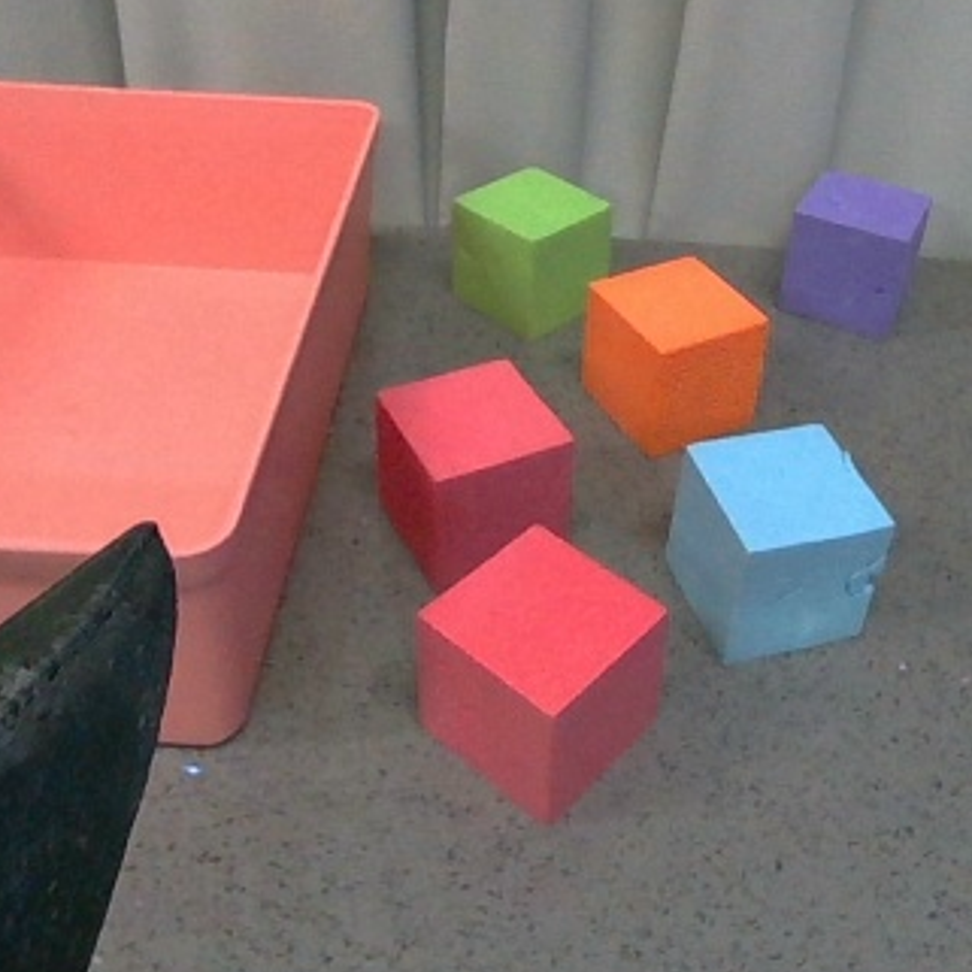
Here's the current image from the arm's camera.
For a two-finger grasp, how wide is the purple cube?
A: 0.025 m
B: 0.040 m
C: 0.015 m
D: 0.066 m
D
